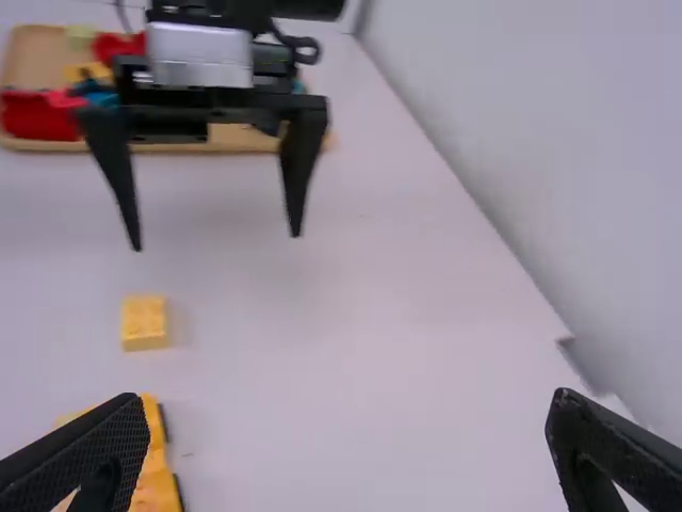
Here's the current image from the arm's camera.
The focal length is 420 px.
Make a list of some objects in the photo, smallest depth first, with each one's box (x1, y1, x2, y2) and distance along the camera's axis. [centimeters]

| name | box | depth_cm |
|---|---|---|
| yellow block | [121, 295, 169, 351] | 31.5 |
| red block | [0, 90, 86, 141] | 41.6 |
| yellow block | [64, 61, 113, 84] | 50.5 |
| wooden tray | [0, 25, 279, 153] | 52.3 |
| yellow block | [66, 25, 98, 50] | 54.5 |

